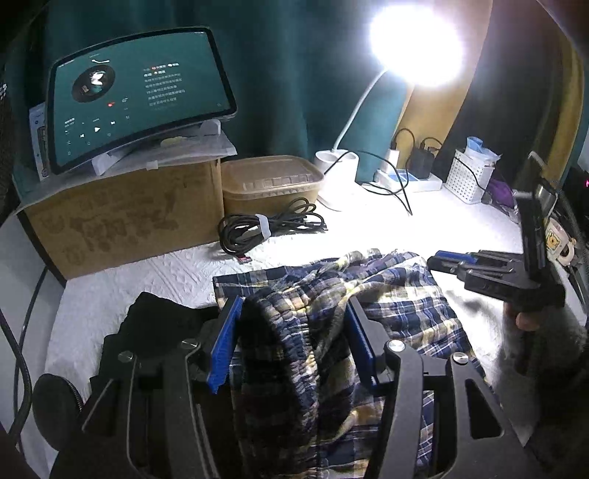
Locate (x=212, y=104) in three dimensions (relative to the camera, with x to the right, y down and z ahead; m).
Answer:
(-0.106, -0.179, 0.237)

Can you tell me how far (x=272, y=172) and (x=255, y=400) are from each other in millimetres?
306

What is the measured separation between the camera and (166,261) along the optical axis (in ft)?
0.866

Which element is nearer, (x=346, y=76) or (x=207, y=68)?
(x=207, y=68)

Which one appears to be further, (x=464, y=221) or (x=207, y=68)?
(x=464, y=221)

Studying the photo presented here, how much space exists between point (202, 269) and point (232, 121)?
248 millimetres

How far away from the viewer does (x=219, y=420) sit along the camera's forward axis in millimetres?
133

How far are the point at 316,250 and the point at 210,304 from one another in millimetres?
154

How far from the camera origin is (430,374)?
2.38 inches

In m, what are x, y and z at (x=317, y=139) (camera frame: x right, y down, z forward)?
(0.040, -0.190, 0.383)

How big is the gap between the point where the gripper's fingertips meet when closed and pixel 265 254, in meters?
0.166

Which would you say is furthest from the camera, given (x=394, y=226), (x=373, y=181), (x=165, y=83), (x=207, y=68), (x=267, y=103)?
(x=373, y=181)

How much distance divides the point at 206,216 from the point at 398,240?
0.927ft

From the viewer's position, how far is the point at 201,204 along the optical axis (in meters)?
0.256

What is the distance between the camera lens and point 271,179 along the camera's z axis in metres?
0.322

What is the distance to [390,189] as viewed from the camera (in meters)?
0.448

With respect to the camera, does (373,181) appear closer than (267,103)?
No

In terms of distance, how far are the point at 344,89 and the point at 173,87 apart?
0.833 feet

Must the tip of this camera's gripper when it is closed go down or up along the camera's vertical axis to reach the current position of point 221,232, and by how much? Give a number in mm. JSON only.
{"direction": "up", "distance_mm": 50}

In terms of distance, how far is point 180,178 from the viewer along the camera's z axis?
0.220 m

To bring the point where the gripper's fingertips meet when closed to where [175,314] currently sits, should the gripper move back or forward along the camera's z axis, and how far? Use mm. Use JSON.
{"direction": "forward", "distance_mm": 62}

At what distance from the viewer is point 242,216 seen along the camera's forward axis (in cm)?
28.8

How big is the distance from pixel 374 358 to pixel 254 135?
382mm

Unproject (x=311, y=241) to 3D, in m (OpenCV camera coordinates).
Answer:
(0.023, -0.003, 0.317)

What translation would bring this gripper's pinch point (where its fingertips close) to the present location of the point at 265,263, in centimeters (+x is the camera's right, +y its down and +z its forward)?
(-3.6, -1.1, 14.8)

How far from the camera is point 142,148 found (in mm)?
188

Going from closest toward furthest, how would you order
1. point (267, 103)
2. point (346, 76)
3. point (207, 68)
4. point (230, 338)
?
point (230, 338) → point (207, 68) → point (346, 76) → point (267, 103)
